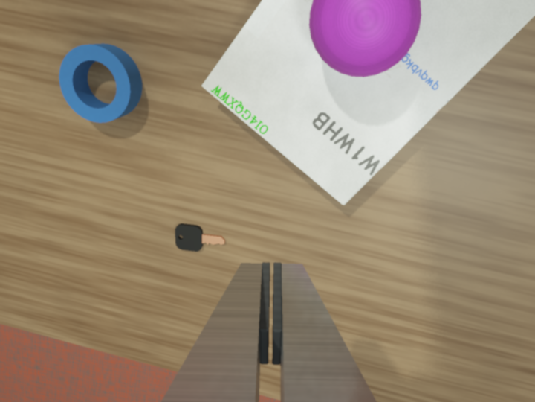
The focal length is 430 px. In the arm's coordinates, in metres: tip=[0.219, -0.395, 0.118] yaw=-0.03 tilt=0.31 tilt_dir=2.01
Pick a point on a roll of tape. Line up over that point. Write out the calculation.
Roll of tape: pixel (81, 88)
Where the gripper would land: (309, 147)
Offset right in the picture ≈ -0.163 m
Offset up in the picture ≈ 0.032 m
Picture right, in the arm's axes = (cos(yaw), sin(yaw)) = (cos(-0.03), sin(-0.03)) = (1.000, -0.030)
Picture up, in the arm's axes = (-sin(yaw), cos(yaw)) = (0.030, 1.000)
Move = offset right × picture right + offset up × picture up = -0.163 × (1.000, -0.030) + 0.032 × (0.030, 1.000) = (-0.162, 0.037) m
Goal = tip + move = (0.219, -0.395) + (-0.162, 0.037) = (0.057, -0.358) m
Length of the move = √((-0.162)² + 0.037²) = 0.166 m
Lined up before moving (within 0.02 m)? 0.166 ≥ 0.02, so no
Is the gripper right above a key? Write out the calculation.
Key: pixel (194, 237)
Where the gripper would land: (309, 147)
Offset right in the picture ≈ -0.089 m
Offset up in the picture ≈ -0.083 m
Picture right, in the arm's axes = (cos(yaw), sin(yaw)) = (cos(-0.03), sin(-0.03)) = (1.000, -0.030)
Picture up, in the arm's axes = (-sin(yaw), cos(yaw)) = (0.030, 1.000)
Move = offset right × picture right + offset up × picture up = -0.089 × (1.000, -0.030) + (-0.083) × (0.030, 1.000) = (-0.091, -0.080) m
Goal = tip + move = (0.219, -0.395) + (-0.091, -0.080) = (0.128, -0.475) m
Length of the move = √((-0.091)² + (-0.080)²) = 0.121 m
Lined up (within 0.02 m)? 0.121 ≥ 0.02, so no
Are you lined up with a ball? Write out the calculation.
Ball: pixel (363, 33)
Where the gripper would land: (309, 147)
Offset right in the picture ≈ 0.027 m
Offset up in the picture ≈ 0.071 m
Picture right, in the arm's axes = (cos(yaw), sin(yaw)) = (cos(-0.03), sin(-0.03)) = (1.000, -0.030)
Picture up, in the arm's axes = (-sin(yaw), cos(yaw)) = (0.030, 1.000)
Move = offset right × picture right + offset up × picture up = 0.027 × (1.000, -0.030) + 0.071 × (0.030, 1.000) = (0.029, 0.070) m
Goal = tip + move = (0.219, -0.395) + (0.029, 0.070) = (0.248, -0.325) m
Length of the move = √(0.029² + 0.070²) = 0.076 m
Lined up (within 0.02 m)? 0.076 ≥ 0.02, so no
